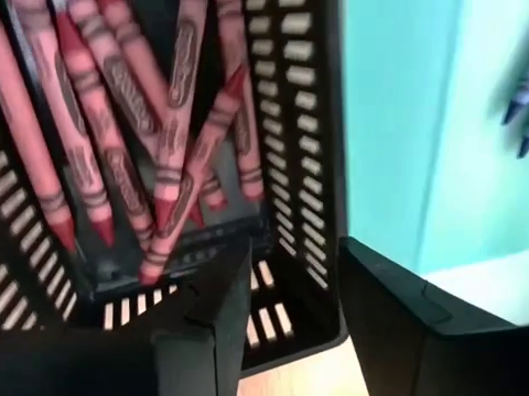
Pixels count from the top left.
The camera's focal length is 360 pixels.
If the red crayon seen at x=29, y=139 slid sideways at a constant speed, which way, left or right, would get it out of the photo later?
right

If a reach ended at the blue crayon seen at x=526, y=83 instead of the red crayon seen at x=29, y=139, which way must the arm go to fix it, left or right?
left

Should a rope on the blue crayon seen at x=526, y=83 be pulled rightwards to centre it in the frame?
no

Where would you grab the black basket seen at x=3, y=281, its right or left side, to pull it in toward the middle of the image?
right

